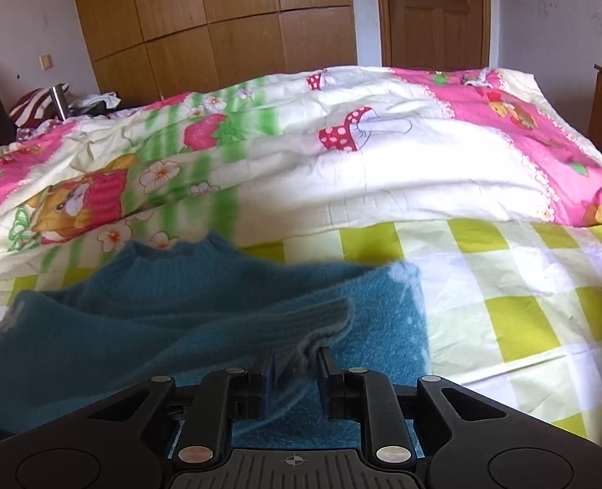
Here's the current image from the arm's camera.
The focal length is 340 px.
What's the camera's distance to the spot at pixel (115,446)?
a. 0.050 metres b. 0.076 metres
a
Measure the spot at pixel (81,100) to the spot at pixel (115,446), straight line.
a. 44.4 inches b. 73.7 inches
b
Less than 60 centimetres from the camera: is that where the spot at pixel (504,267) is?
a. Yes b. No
a
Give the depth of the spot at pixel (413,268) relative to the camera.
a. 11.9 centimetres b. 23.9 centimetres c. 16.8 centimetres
b
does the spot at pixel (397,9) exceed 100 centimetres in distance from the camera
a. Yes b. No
a
